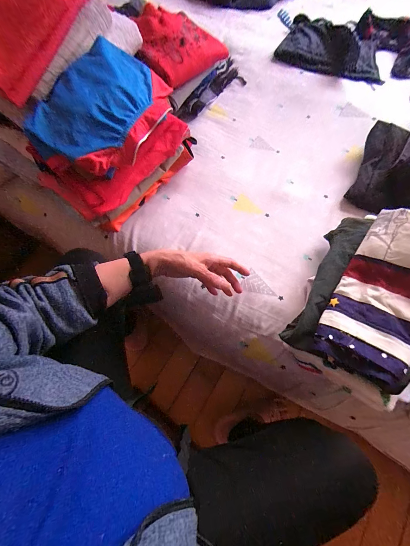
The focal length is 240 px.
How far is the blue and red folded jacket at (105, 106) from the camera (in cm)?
45.8
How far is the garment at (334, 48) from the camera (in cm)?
75.7
